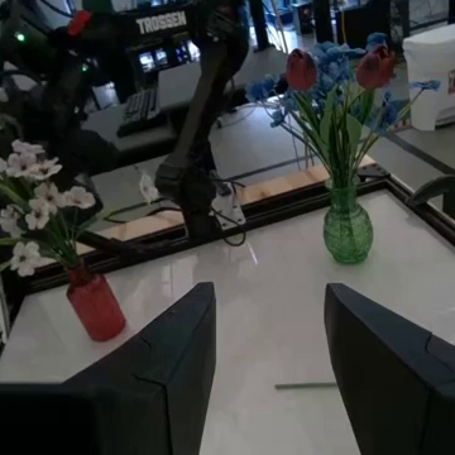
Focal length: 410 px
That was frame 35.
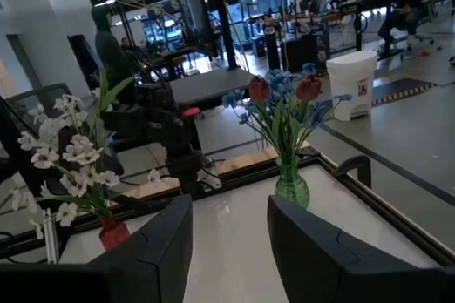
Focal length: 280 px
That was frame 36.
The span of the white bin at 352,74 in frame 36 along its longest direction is 26.1 inches.
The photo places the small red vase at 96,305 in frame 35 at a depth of 23.3 inches.
